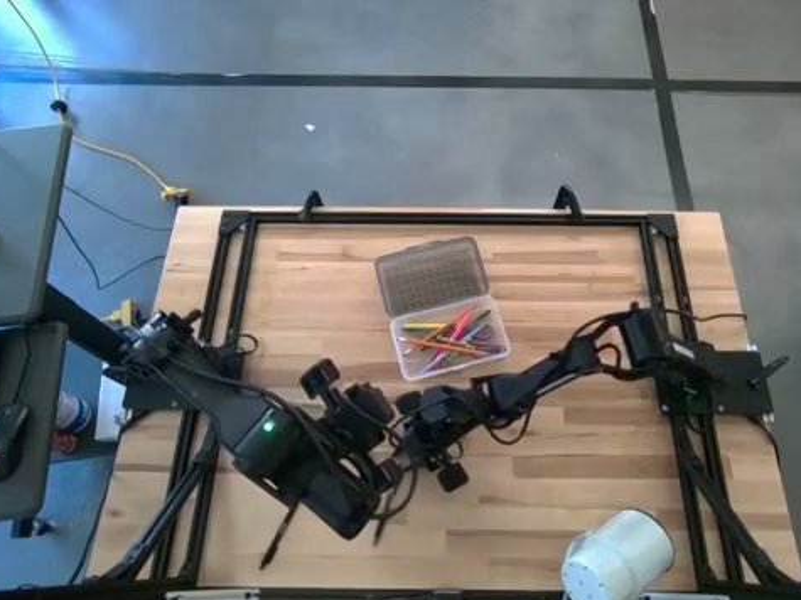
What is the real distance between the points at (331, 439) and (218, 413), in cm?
13.2
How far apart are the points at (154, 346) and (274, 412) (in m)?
0.18
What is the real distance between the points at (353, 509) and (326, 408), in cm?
18.3
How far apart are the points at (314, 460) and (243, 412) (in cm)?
8.7
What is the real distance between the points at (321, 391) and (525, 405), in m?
0.34
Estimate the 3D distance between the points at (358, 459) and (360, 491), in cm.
11.9
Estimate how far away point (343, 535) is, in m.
0.55
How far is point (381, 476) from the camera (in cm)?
65.1
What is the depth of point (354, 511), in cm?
54.4
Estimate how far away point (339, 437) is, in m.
0.63
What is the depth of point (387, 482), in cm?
64.9
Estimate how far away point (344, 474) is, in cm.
56.8
